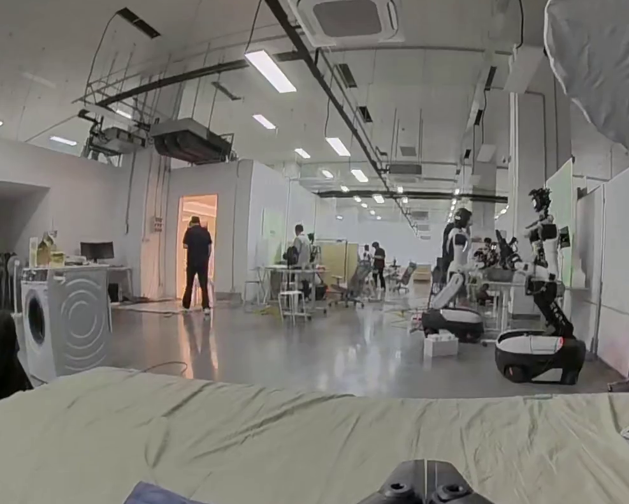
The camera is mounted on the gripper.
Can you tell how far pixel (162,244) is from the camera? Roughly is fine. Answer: 7.8 meters
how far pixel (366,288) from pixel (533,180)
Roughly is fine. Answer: 3.7 meters
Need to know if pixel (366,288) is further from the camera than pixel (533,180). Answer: yes
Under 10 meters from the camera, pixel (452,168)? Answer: yes
